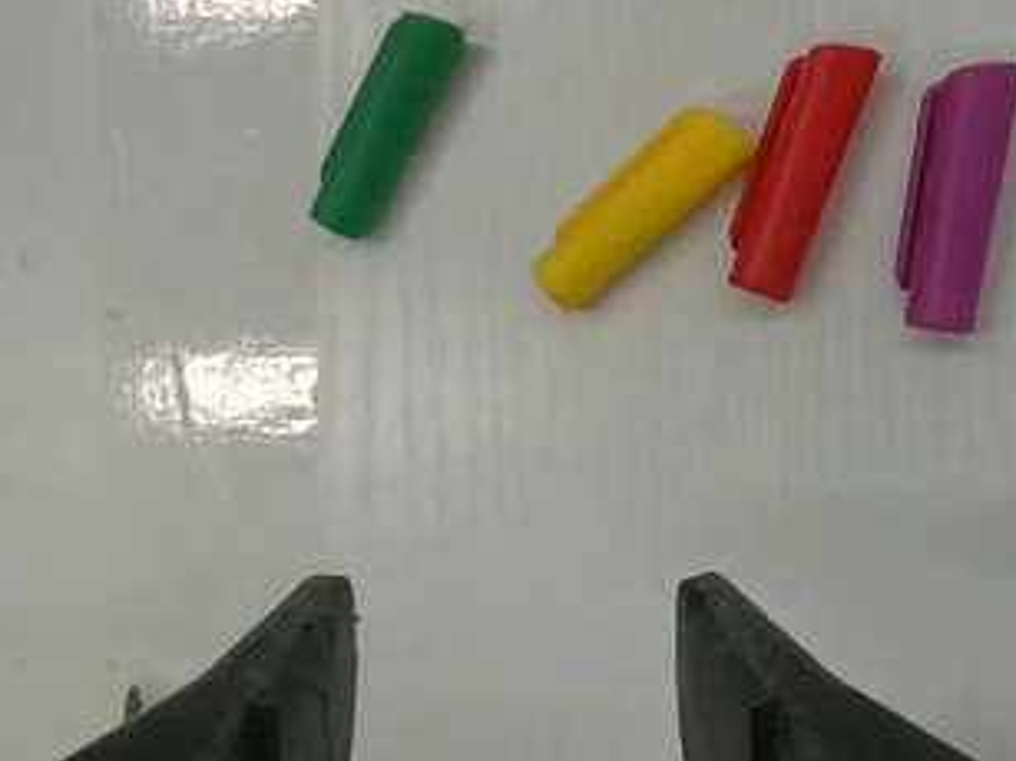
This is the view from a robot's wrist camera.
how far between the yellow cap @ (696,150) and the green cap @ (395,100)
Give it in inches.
2.1 inches
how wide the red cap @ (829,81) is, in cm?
1.4 centimetres
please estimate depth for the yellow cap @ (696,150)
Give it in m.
0.213 metres
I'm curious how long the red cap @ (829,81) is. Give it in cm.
4.1 centimetres
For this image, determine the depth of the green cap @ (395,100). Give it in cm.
22.8 centimetres
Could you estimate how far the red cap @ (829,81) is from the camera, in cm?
20.5 centimetres
